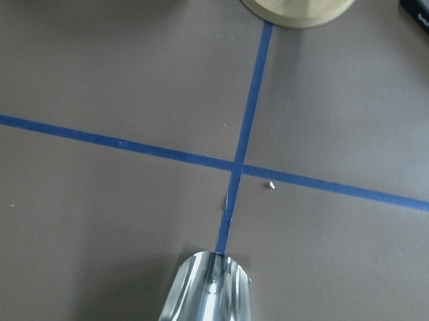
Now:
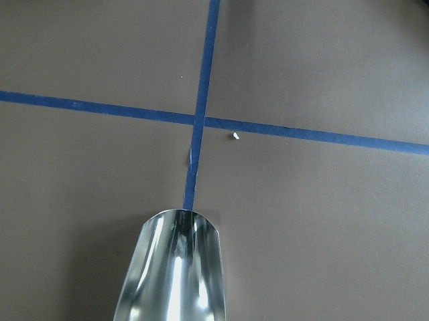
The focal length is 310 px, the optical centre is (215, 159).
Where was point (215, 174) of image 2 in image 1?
[249, 221]
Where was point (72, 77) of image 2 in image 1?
[120, 117]
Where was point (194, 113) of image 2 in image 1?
[233, 160]
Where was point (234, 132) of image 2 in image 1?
[271, 181]
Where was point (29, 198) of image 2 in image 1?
[70, 230]
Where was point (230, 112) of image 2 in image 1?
[268, 162]
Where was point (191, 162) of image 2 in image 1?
[227, 206]
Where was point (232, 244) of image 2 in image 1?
[261, 289]
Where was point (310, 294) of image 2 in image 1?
out of view
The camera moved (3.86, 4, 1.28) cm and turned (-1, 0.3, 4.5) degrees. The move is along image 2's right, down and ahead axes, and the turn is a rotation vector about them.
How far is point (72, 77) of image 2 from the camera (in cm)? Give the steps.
In image 1: (120, 117)
Lens distortion: small
Without the rotation = (120, 117) rotated by (1, -0.3, -4.5) degrees = (115, 119)
Disparity in x = 115 − 72 = 43 px
Pixels from centre = 115 − 215 = -100 px
Depth = (focal length × move right − pixels from centre × move ahead) / disparity = (310 × 3.86 − (-100) × 1.28) / 43 = (1196.6 − (-128)) / 43 = 1324.6 / 43 = 30.8 cm
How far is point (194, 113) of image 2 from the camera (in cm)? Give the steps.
In image 1: (233, 160)
Lens distortion: small
Without the rotation = (233, 160) rotated by (1, -0.3, -4.5) degrees = (231, 153)
Disparity in y = 153 − 113 = 40 px
Pixels from centre = 153 − 159 = -6 px
Depth = (focal length × move down − pixels from centre × move ahead) / disparity = (310 × 4 − (-6) × 1.28) / 40 = (1240 − (-7.68)) / 40 = 1247.68 / 40 = 31.2 cm
